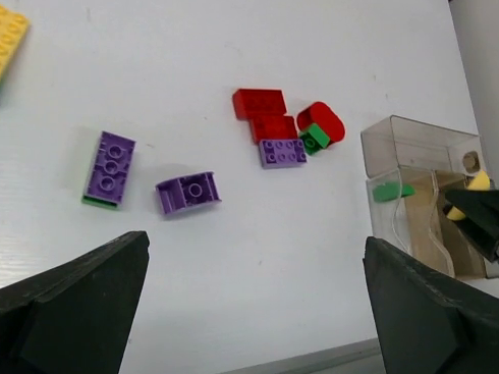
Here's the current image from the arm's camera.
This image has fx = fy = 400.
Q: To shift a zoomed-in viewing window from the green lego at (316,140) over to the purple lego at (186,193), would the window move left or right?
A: left
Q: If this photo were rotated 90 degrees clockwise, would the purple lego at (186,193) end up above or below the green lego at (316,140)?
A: above
